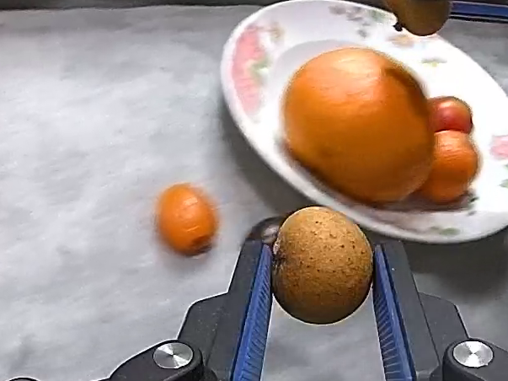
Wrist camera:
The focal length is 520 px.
**Question:** depth of the white floral-rimmed plate
**Answer:** 11.3 in

**Question:** Tell me the width of the small oval orange fruit at (x=187, y=220) in the real world.
**Answer:** 1.0 in

**Question:** What's farther from the viewpoint: the small red fruit at (x=453, y=115) or the small round brown rough-skinned fruit at (x=320, y=265)?
**Answer:** The small red fruit

**Question:** Between the small oval orange fruit at (x=187, y=220) and the smaller orange fruit at (x=453, y=166), which is nearer the lens?
**Answer:** The small oval orange fruit

